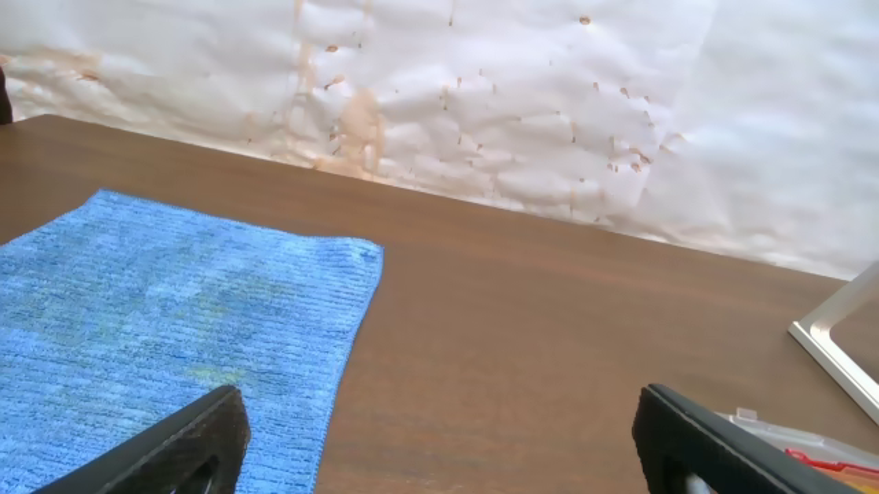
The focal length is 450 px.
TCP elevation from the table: 6.8 in.
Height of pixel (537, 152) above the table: 3.3 in.
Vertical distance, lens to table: 9.9 in.
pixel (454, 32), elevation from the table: 8.0 in.
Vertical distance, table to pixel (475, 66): 6.7 in.
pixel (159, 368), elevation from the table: 0.0 in.
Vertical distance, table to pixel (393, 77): 5.4 in.
